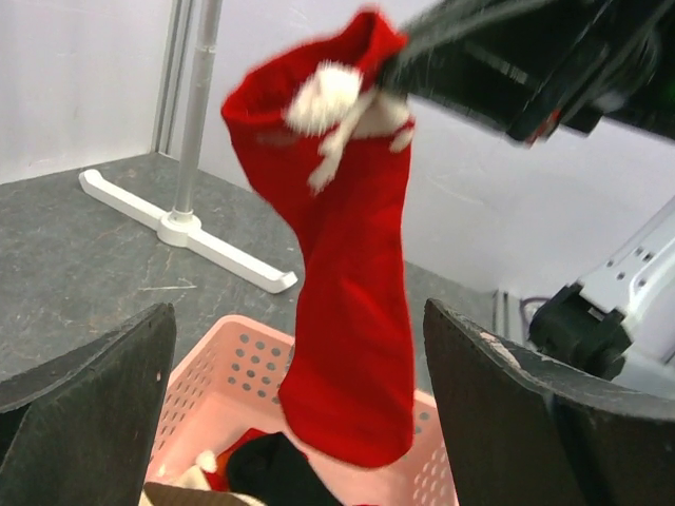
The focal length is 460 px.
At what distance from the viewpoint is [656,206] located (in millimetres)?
722

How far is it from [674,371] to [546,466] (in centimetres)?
86.7

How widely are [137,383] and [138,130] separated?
876 millimetres

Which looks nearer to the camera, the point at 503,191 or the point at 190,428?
the point at 190,428

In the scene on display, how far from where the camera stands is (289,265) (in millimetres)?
671

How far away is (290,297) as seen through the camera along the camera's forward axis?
595 millimetres

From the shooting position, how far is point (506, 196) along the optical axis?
0.778 metres

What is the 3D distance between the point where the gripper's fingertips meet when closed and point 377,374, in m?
0.080

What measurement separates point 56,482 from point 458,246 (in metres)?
0.799

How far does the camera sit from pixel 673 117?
0.296 metres

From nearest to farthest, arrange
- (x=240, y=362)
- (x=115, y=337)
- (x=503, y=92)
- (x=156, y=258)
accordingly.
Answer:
(x=115, y=337), (x=503, y=92), (x=240, y=362), (x=156, y=258)

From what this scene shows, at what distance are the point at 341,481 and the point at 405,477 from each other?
0.184 feet

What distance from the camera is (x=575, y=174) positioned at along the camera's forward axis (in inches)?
29.08

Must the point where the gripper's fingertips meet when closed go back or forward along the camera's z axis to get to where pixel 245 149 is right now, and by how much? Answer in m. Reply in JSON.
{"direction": "forward", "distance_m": 0.020}

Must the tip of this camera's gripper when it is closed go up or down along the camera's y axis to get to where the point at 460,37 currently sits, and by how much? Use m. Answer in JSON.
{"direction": "up", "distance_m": 0.100}

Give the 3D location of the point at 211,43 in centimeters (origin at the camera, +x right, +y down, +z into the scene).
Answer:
(-14.4, -23.9, 50.9)

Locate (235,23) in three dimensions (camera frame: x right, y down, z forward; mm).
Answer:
(-187, -420, 821)

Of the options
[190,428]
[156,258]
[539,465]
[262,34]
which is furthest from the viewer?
[262,34]

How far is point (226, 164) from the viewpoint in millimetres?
908

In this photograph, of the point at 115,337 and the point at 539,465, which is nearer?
the point at 539,465

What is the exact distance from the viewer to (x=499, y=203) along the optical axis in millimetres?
785

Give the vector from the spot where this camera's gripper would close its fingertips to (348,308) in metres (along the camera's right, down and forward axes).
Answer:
(0.018, 0.006, 0.062)

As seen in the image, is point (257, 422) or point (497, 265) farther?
point (497, 265)

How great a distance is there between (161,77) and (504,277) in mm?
749

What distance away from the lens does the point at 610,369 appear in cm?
46.9

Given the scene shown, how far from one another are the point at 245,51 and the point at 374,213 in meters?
0.745

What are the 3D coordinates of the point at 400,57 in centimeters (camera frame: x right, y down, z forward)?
(2.2, -7.0, 16.5)
